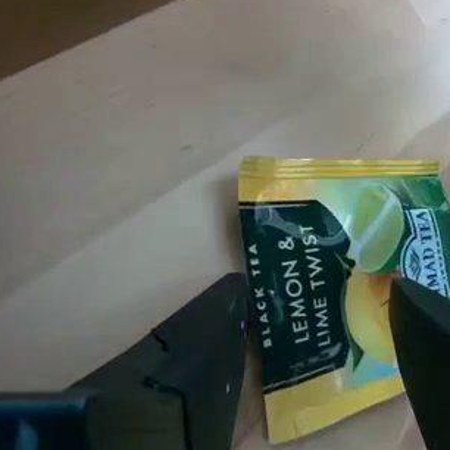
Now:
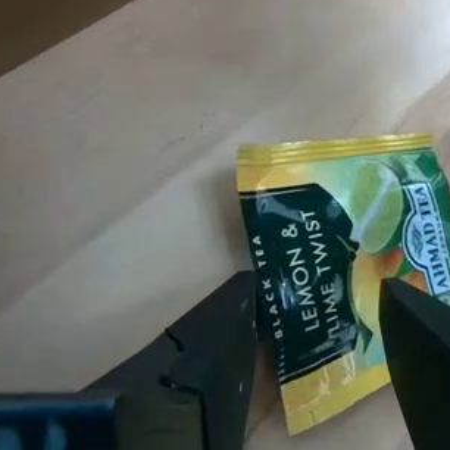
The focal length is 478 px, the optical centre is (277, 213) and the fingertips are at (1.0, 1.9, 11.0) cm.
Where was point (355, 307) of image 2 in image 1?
[347, 324]
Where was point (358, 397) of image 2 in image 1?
[346, 414]
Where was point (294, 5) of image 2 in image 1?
[314, 29]
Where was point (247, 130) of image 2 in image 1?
[257, 142]
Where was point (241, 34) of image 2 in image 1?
[261, 52]
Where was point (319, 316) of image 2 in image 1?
[310, 329]
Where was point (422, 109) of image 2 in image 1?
[429, 138]
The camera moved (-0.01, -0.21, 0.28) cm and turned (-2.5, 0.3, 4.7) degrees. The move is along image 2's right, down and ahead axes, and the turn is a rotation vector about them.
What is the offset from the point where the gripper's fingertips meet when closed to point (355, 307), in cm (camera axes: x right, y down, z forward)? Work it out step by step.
In image 1: (347, 324)
Lens distortion: small
With the camera's turn undone = (347, 324) rotated by (2.5, -0.3, -4.7) degrees = (352, 296)
Disparity in y = 296 - 307 = -11 px
Pixels from centre = 296 - 213 = 83 px
Depth = (focal length * move down - pixels from centre * move ahead) / disparity = (478 * (-0.21) - 83 * 0.28) / (-11) = (-100.38 - 23.24) / (-11) = -123.62 / (-11) = 11.2 cm
Right of the camera = (x - centre x) * depth / focal length = (355 - 277) * 11.2 / 478 = 1.8 cm
Down from the camera = (y - centre y) * depth / focal length = (307 - 213) * 11.2 / 478 = 2.2 cm
Offset = (right, down, depth) - fingertips = (1.8, 2.2, 11.2) - (1.0, 1.9, 11.0) = (0.8, 0.3, 0.2) cm
If I closed now, would that point be between the fingertips? yes
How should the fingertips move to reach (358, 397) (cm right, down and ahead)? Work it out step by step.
In image 1: (346, 414)
Lens distortion: small
With the camera's turn undone = (346, 414) rotated by (2.5, -0.3, -4.7) degrees = (357, 384)
Disparity in y = 384 - 397 = -13 px
Pixels from centre = 384 - 213 = 171 px
Depth = (focal length * move down - pixels from centre * move ahead) / disparity = (478 * (-0.21) - 171 * 0.28) / (-13) = (-100.38 - 47.88) / (-13) = -148.26 / (-13) = 11.4 cm
Right of the camera = (x - centre x) * depth / focal length = (358 - 277) * 11.4 / 478 = 1.9 cm
Down from the camera = (y - centre y) * depth / focal length = (397 - 213) * 11.4 / 478 = 4.4 cm
Offset = (right, down, depth) - fingertips = (1.9, 4.4, 11.4) - (1.0, 1.9, 11.0) = (0.9, 2.5, 0.4) cm
If I closed now, would that point be between the fingertips? no
